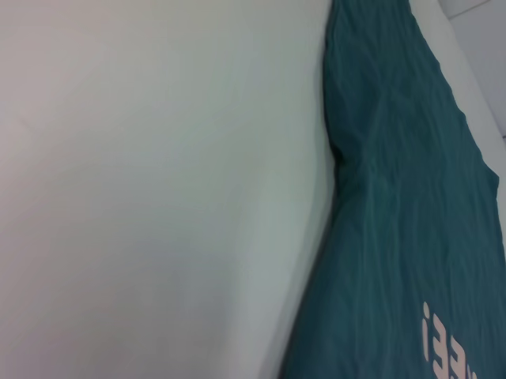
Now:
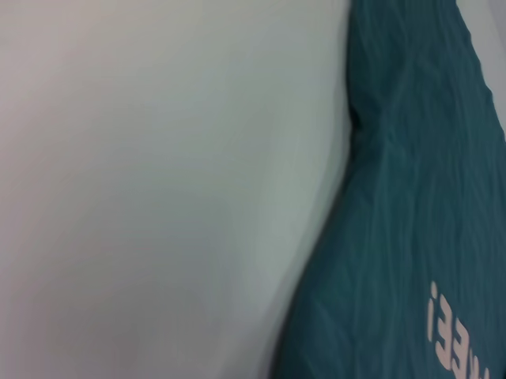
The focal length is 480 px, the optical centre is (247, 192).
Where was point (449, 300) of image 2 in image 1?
[442, 319]
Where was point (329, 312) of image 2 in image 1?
[329, 340]
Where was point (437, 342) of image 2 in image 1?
[434, 361]
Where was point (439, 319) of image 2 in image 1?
[434, 338]
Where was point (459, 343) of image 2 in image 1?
[456, 360]
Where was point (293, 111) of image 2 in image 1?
[280, 155]
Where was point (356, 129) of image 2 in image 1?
[339, 164]
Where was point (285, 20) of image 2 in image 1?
[266, 73]
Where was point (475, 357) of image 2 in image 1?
[473, 373]
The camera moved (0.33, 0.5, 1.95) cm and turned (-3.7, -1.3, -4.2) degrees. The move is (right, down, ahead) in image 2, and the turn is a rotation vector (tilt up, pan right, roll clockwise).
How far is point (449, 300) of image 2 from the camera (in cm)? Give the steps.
In image 1: (442, 319)
Lens distortion: small
Without the rotation = (442, 319) rotated by (3.7, 1.3, 4.2) degrees = (443, 302)
Shift in x = 443 − 449 = -6 px, too small to triangulate
Estimated depth ≈ 39.8 cm
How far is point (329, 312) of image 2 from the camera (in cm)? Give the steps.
In image 1: (329, 340)
Lens distortion: small
Without the rotation = (329, 340) rotated by (3.7, 1.3, 4.2) degrees = (329, 313)
Shift in y = 313 − 312 = 1 px, too small to triangulate
Estimated depth ≈ 22.9 cm
